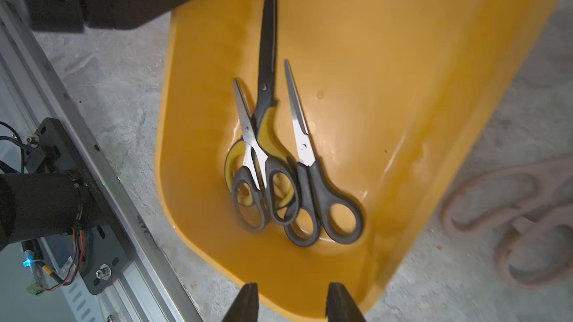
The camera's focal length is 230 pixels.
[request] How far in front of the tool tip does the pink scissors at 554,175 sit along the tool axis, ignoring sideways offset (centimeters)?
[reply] 7.2 centimeters
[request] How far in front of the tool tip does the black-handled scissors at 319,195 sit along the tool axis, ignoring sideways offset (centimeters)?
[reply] 8.8 centimeters
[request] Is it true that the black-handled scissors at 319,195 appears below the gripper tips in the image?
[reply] no
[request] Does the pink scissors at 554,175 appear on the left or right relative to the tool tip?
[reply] right
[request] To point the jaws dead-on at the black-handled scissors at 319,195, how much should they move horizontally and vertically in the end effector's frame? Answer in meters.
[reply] 0.017 meters to the right, then 0.020 meters down
